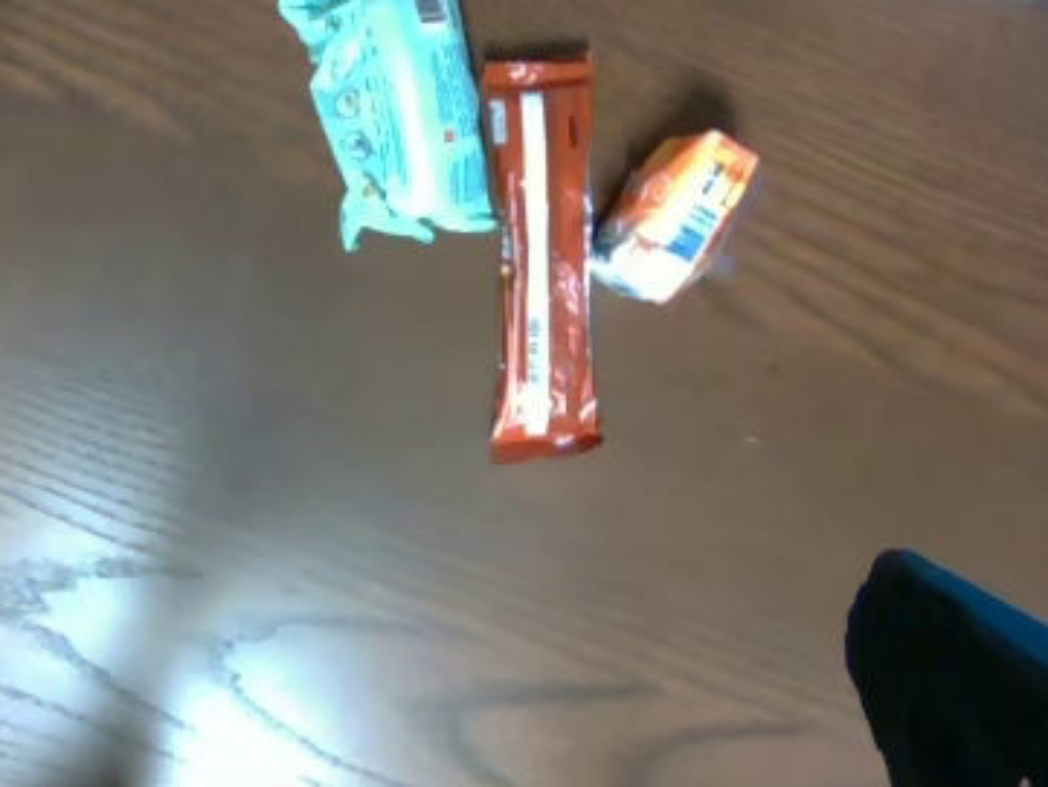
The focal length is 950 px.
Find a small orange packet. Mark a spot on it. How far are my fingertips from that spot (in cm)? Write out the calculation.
Where the fingertips would meet: pixel (385, 601), depth ≈ 9.5 cm
Small orange packet: pixel (535, 91), depth ≈ 41.2 cm
Forward = object depth − fingertip depth = 41.2 − 9.5 = 31.7 cm
Right of the fingertips ≈ 6.2 cm
Down from the fingertips ≈ -11.0 cm
Total distance = √(forward² + right² + down²) = √(31.7² + 6.2² + (-11.0)²) = 34.1 cm
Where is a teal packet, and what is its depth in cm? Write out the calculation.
Pixel: (378, 30)
Edge pixels: (316, 111), (474, 86)
Span in the image = √((474 − 316)² + (111 − 86)²) = 160 px
Actual span ≈ 6.8 cm
Depth = focal length × actual span ÷ span in the image = 950 × 6.8 ÷ 160 = 40.4 cm
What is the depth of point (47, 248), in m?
0.413
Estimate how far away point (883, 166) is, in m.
0.453
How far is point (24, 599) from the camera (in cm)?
42.0
